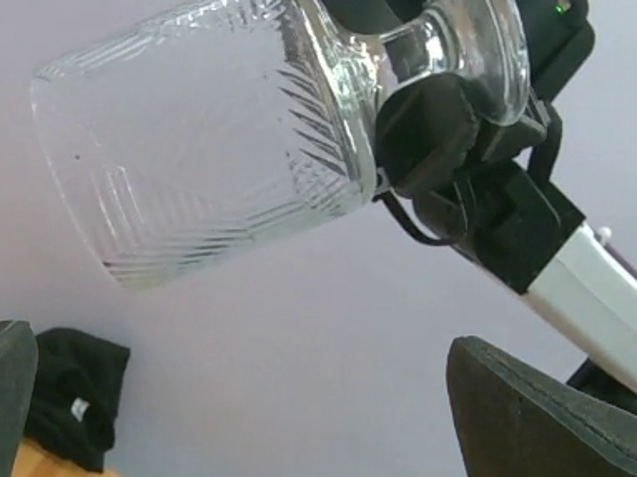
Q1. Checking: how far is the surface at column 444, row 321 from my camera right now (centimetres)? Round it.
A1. About 86 centimetres from the camera.

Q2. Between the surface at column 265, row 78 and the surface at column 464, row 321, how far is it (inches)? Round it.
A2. roughly 29 inches

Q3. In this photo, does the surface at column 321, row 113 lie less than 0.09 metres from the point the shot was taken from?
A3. no

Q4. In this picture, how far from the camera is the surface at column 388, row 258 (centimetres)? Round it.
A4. Estimated at 84 centimetres.

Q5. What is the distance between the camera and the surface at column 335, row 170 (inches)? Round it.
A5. The depth is 7 inches.

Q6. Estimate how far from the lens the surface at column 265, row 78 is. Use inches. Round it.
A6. The surface at column 265, row 78 sits about 6 inches away.

